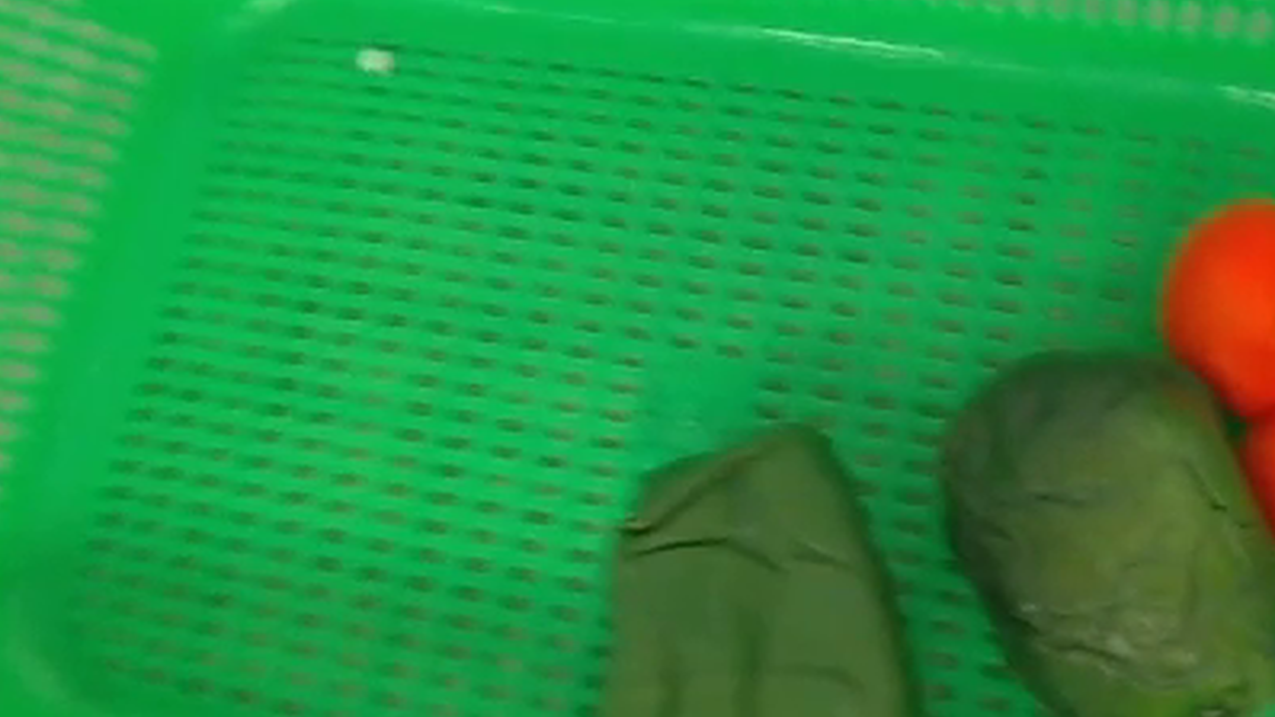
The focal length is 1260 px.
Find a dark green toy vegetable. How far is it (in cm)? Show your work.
Pixel: (1113, 545)
Edges: (988, 604), (1247, 493)
Size in pixels = sqrt((1247 - 988)^2 + (604 - 493)^2) = 282 px
Actual size: about 4.8 cm
Depth = focal length * actual size / size in pixels = 1260 * 4.8 / 282 = 21.4 cm
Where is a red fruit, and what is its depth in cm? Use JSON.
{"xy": [1260, 276], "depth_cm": 23.8}
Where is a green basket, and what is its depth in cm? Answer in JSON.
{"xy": [328, 116], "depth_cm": 31.6}
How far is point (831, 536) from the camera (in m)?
0.219
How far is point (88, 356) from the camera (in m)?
0.302
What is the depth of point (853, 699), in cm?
20.5
